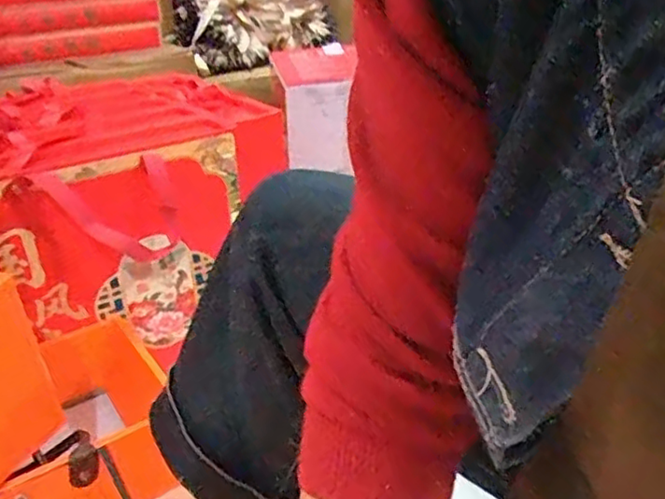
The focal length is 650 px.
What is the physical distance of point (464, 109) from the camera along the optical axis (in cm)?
26.6

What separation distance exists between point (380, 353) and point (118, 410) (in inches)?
30.01

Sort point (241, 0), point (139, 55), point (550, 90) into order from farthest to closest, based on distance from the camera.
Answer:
point (241, 0), point (139, 55), point (550, 90)

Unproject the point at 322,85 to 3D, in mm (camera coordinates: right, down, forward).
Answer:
(-19, -314, 1230)

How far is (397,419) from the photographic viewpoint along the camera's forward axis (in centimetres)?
31.7

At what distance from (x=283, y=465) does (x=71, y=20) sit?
45.54 inches

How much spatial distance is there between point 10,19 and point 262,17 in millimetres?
546

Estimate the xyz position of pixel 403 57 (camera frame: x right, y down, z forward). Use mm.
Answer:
(28, -77, 257)

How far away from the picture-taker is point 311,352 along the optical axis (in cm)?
35.0

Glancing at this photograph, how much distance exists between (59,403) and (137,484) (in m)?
0.244

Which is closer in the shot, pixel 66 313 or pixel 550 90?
pixel 550 90

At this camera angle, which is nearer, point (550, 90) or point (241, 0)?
point (550, 90)

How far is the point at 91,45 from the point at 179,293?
2.039 feet

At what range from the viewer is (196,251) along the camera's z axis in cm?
95.4

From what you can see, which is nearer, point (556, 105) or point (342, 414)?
point (556, 105)

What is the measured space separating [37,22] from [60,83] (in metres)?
0.334

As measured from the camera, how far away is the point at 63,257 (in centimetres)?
84.0

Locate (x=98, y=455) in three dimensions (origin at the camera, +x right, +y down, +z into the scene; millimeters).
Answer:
(-244, 215, 682)

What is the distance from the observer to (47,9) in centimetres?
133.5

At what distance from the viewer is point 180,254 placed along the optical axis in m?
0.937

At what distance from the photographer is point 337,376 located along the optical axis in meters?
0.336

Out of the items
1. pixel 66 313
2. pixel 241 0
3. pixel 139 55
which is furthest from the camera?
pixel 241 0

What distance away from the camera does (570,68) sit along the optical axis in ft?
0.838
